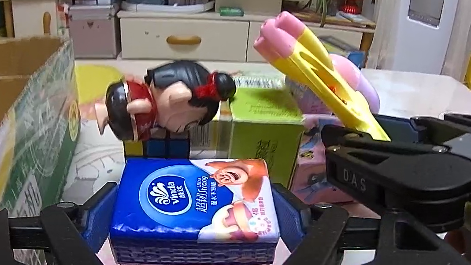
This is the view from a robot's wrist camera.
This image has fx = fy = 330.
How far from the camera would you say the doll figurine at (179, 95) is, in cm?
I'd say 20.0 cm.
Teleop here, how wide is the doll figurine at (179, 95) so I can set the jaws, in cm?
Just about 4.4 cm.
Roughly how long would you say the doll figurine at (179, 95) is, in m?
I make the doll figurine at (179, 95) about 0.088 m.
